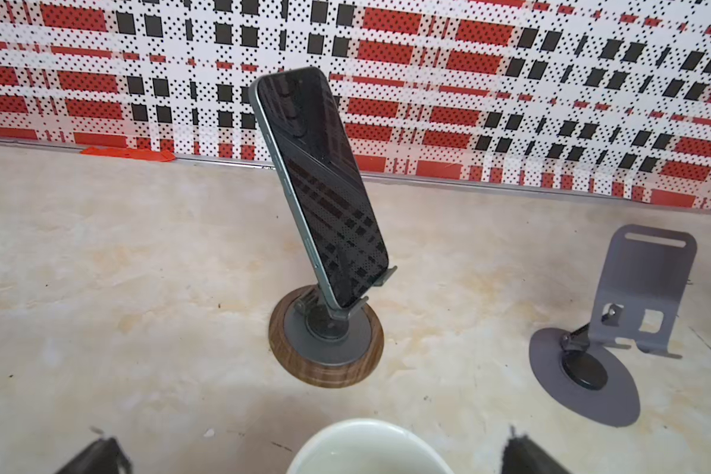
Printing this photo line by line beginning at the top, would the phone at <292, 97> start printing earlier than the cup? yes
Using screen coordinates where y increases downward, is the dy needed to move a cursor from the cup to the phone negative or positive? negative
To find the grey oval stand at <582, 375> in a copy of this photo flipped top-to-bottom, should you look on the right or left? right
